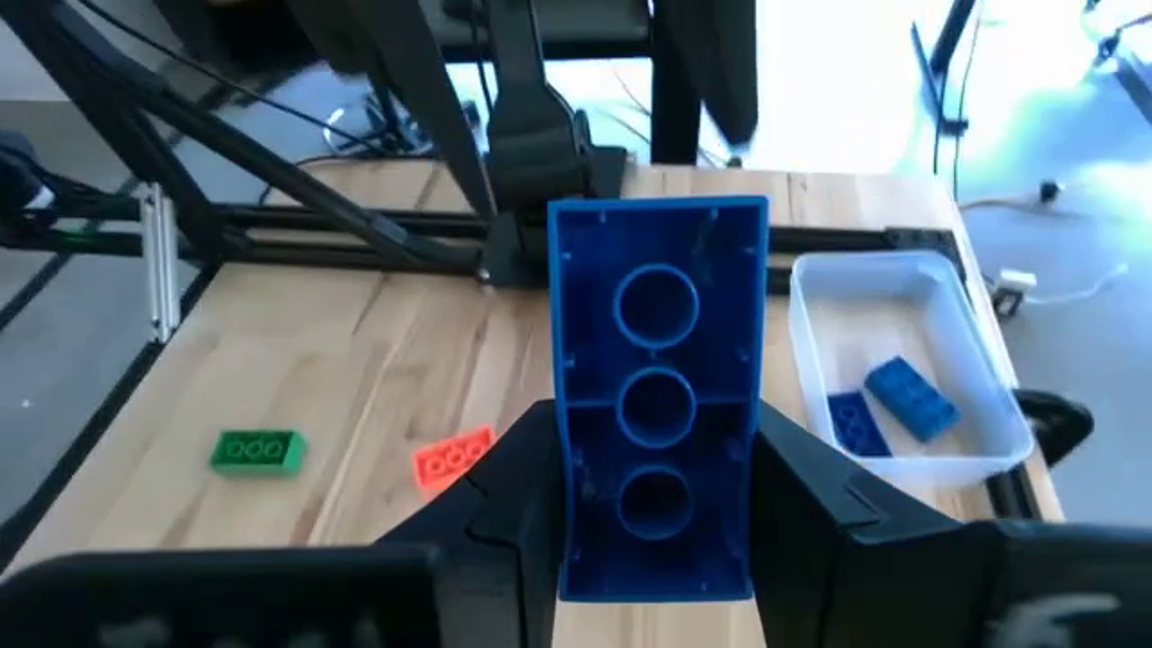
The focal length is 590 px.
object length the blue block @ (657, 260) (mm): 61
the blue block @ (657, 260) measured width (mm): 30
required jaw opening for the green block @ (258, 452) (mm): 37
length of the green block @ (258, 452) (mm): 72
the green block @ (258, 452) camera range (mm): 458
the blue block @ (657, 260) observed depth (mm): 85
